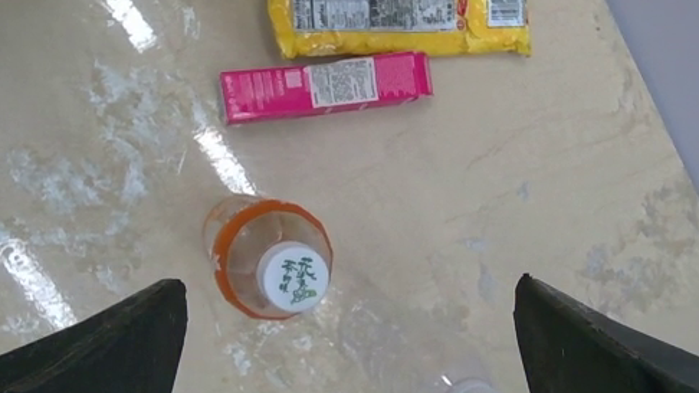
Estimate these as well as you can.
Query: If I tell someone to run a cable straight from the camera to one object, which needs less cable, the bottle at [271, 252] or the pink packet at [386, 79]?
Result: The bottle.
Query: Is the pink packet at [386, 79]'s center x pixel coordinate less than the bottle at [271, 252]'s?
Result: No.
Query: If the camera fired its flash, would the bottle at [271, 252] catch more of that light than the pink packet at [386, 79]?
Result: Yes.
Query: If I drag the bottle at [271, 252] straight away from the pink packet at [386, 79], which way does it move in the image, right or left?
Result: Left.
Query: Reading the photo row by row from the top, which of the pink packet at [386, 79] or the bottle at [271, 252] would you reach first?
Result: The pink packet.
